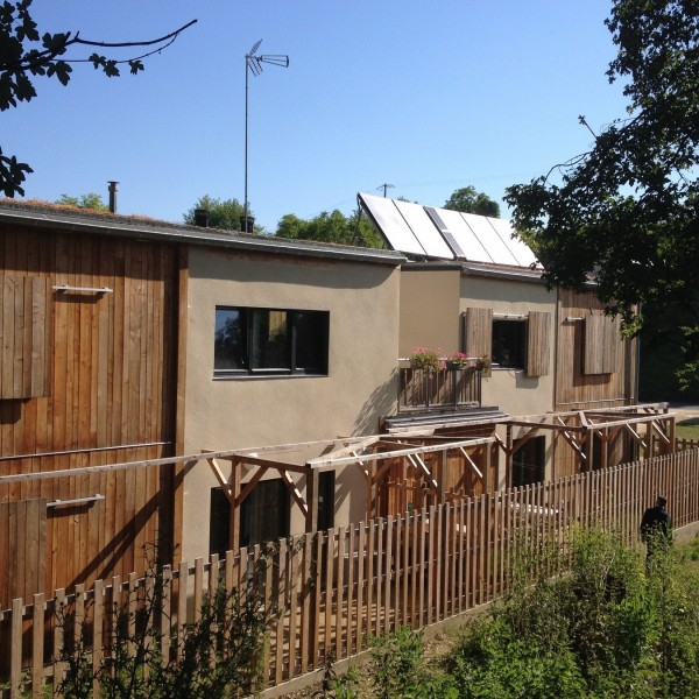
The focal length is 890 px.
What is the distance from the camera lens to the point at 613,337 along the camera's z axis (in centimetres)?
2244

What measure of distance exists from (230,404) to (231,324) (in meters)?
1.20

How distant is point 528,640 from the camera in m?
8.14

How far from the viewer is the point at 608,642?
8.12 m

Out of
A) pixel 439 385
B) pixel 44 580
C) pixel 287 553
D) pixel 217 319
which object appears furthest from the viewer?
pixel 439 385

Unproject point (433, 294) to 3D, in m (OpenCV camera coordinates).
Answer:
(1.73, -1.13, 18.14)

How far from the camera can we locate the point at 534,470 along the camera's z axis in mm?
20469

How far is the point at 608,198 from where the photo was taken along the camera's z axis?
15523 mm

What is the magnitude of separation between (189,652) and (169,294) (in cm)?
718

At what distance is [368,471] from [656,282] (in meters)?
6.04

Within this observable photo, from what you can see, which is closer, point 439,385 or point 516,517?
point 516,517

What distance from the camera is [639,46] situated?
1541 cm

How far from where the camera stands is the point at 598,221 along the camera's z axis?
15727 millimetres

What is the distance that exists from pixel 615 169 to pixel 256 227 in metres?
62.1

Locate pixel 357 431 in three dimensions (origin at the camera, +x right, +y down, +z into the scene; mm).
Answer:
(127, 1382, 14914)

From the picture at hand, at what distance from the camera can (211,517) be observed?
41.7 ft

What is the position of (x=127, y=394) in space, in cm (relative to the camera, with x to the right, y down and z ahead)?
(-284, 57, 1135)

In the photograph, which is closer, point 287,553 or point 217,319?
point 287,553

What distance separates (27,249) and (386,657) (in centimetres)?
649

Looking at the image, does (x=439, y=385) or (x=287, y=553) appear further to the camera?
(x=439, y=385)

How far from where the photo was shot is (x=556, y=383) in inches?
818

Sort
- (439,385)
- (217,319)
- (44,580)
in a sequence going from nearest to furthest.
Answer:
(44,580)
(217,319)
(439,385)

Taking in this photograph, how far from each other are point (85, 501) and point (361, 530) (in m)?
3.68
